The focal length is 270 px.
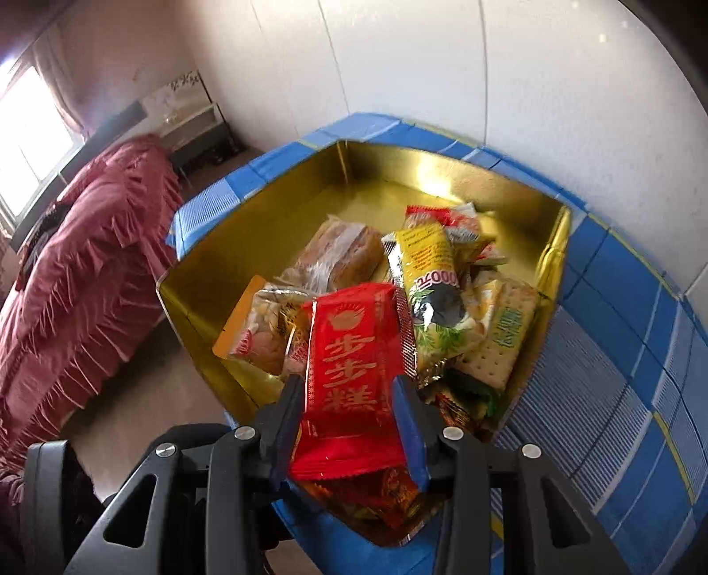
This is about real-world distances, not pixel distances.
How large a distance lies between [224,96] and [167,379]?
1.74 m

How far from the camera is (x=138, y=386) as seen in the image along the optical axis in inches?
28.53

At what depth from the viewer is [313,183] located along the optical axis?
29.8 cm

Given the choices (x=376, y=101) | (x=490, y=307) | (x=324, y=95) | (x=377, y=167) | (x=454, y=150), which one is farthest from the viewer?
(x=324, y=95)

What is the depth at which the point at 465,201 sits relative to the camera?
0.25 m

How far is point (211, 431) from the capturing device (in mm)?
198

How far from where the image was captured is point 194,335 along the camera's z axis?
0.671ft

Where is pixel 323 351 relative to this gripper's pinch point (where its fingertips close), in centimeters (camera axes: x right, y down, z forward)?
(-1.5, -1.4, 1.3)

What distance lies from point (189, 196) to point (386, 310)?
71.27 inches

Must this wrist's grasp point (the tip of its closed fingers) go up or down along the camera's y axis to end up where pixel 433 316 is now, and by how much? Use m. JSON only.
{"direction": "up", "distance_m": 0.033}

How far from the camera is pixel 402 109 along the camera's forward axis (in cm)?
42.2

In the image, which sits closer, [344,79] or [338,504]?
[338,504]

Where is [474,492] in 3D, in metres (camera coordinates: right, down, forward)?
(0.030, 0.044, 0.050)

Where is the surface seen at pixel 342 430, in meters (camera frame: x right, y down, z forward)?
(-0.003, 0.058, 0.121)

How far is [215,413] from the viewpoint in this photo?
0.64 m

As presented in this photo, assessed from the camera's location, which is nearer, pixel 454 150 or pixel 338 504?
pixel 338 504

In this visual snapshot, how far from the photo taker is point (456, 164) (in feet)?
0.72

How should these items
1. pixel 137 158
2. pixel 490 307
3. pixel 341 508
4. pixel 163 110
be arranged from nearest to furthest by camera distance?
pixel 341 508 → pixel 490 307 → pixel 137 158 → pixel 163 110

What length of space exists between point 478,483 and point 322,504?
0.08 metres

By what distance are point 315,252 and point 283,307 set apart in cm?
6.2

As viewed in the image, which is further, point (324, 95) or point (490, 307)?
point (324, 95)

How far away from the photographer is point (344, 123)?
45.3 centimetres

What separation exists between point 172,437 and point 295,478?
0.15 m

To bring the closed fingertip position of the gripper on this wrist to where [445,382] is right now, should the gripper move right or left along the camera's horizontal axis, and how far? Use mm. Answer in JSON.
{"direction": "right", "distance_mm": 56}

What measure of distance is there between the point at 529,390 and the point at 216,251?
297 millimetres

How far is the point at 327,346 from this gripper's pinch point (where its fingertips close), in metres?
0.03

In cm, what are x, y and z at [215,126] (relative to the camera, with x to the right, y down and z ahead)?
(-101.7, -139.2, 154.3)
